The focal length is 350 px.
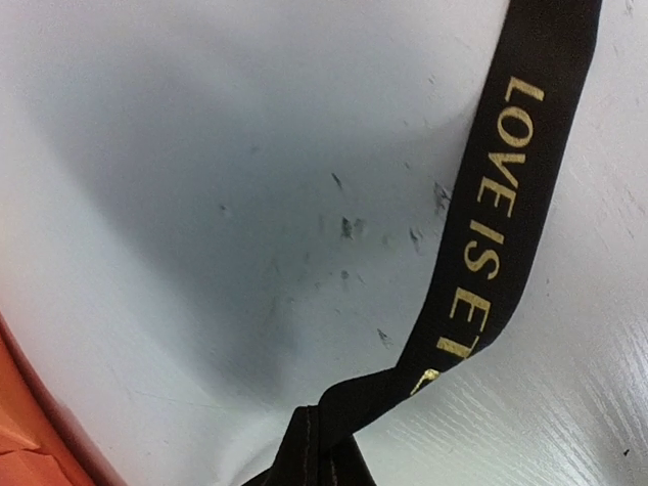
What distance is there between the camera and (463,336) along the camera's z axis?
0.096 m

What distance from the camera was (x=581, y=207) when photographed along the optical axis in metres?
0.078

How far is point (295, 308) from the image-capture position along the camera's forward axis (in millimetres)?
108

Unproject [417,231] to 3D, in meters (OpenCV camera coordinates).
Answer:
(0.025, -0.003, 0.092)

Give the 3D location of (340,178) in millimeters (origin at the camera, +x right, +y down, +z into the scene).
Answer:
(5, -17, 94)

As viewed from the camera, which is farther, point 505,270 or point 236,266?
point 236,266

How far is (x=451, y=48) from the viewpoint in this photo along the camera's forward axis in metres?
0.077

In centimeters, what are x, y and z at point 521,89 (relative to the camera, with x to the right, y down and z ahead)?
(5.1, -3.9, 7.5)

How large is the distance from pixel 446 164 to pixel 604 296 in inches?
2.52

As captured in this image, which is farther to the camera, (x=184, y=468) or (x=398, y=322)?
(x=184, y=468)

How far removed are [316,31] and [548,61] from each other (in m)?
0.063

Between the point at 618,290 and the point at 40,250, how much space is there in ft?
0.795

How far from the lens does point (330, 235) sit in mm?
99

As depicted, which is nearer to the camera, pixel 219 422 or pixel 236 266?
pixel 236 266

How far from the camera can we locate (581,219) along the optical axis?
0.079m

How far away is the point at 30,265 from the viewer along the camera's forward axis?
0.483 feet

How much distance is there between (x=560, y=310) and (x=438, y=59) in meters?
0.078

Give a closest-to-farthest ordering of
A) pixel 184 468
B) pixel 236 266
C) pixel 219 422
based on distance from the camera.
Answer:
pixel 236 266
pixel 219 422
pixel 184 468

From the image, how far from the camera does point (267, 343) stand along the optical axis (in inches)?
4.51

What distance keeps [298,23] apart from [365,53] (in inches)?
0.82

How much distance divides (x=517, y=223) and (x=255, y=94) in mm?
80

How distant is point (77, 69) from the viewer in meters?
0.107

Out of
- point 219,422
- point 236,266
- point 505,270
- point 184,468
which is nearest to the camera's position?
point 505,270
